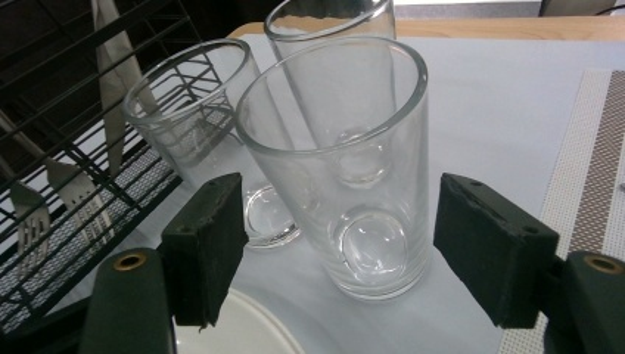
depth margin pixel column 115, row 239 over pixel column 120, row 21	3.1cm.
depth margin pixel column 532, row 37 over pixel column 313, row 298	11.6cm.
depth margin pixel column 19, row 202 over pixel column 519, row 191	2.9cm.
